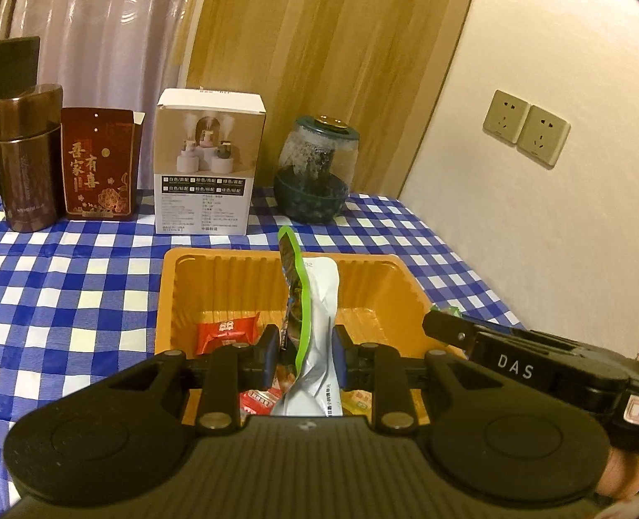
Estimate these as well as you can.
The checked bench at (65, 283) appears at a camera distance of 26.4 centimeters.
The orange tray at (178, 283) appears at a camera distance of 26.2 centimeters.
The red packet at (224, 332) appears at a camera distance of 26.4 centimeters.
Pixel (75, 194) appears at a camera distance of 32.2 centimeters.
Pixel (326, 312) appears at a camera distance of 14.2 centimeters.
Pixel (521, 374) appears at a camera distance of 11.5 centimeters.
